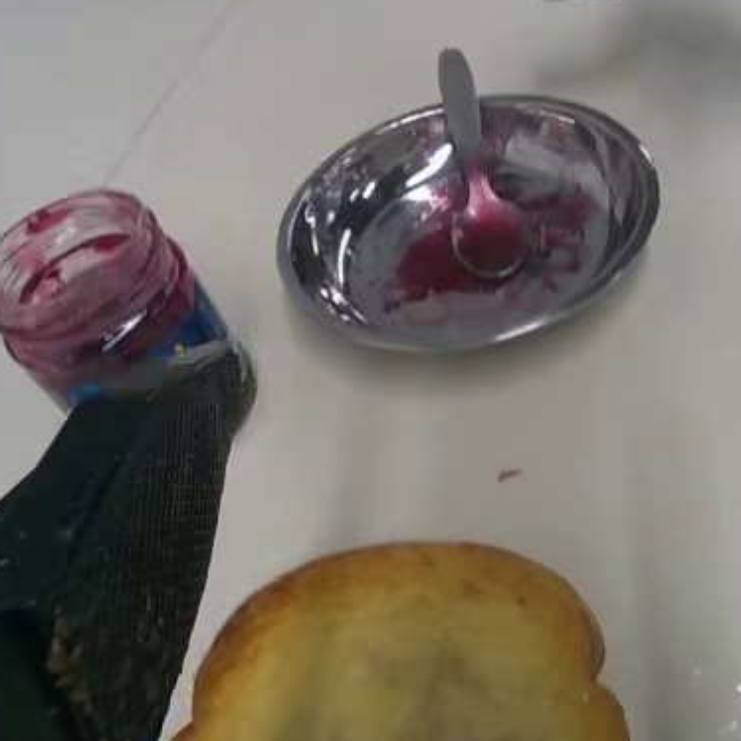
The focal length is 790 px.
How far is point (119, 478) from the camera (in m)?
0.067
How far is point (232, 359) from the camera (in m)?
0.106
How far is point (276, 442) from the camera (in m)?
0.257
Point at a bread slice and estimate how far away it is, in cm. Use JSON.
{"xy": [407, 670], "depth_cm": 18.1}
